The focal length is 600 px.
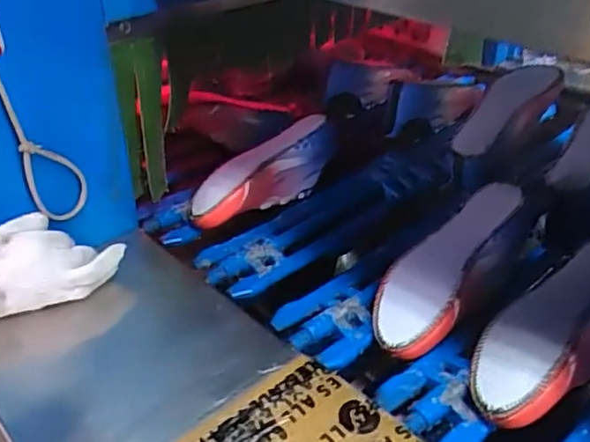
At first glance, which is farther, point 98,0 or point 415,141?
point 415,141

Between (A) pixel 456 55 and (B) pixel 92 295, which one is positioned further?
(A) pixel 456 55

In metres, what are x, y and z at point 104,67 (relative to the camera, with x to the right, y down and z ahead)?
(-0.201, -0.162, 0.627)

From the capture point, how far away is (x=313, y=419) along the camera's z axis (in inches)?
19.39

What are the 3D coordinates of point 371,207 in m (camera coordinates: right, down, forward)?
(0.104, -0.018, 0.822)

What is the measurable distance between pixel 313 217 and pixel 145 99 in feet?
0.857

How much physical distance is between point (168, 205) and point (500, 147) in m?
0.467

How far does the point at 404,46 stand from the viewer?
1.205 m

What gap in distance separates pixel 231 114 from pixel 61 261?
0.356 metres

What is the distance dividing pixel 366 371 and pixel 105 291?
27.9 cm

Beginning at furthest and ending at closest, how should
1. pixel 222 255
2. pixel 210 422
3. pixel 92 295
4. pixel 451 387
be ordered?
pixel 222 255 → pixel 92 295 → pixel 451 387 → pixel 210 422

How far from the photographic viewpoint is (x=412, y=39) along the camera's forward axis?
1228 mm

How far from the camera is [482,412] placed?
53.2 cm

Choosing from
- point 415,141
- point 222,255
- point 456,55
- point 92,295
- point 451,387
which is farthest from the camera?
point 456,55

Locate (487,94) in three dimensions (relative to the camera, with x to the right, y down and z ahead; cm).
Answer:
(27.9, -18.4, 89.1)

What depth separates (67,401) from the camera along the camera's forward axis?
73.3 cm

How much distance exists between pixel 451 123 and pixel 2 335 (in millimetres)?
732

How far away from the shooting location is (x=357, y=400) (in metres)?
0.507

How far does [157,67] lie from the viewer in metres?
0.714

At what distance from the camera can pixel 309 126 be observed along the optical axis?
819 mm

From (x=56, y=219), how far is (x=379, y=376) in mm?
370

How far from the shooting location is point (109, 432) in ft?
2.376

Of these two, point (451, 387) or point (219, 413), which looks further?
point (451, 387)
